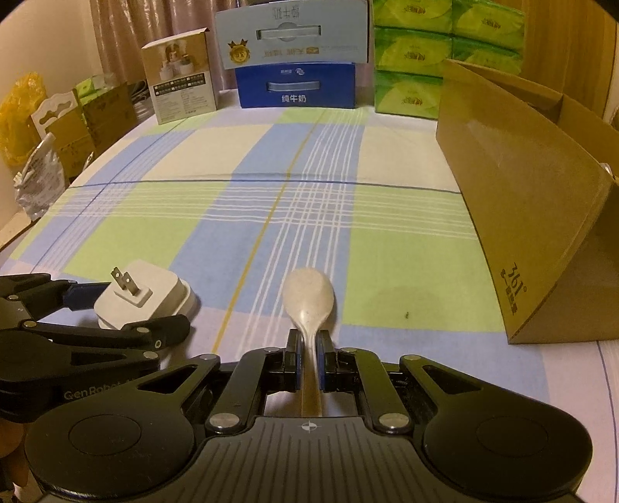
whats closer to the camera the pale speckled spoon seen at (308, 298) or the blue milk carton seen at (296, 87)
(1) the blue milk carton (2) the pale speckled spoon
2

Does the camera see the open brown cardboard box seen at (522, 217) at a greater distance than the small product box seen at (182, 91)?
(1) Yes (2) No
2

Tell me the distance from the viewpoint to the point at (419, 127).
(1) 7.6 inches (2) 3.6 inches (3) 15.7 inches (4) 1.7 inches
3

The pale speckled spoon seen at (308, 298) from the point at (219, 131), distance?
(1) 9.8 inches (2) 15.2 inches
2

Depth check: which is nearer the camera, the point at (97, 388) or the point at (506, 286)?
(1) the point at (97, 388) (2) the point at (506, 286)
1

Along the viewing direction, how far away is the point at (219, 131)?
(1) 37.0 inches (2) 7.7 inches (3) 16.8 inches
3

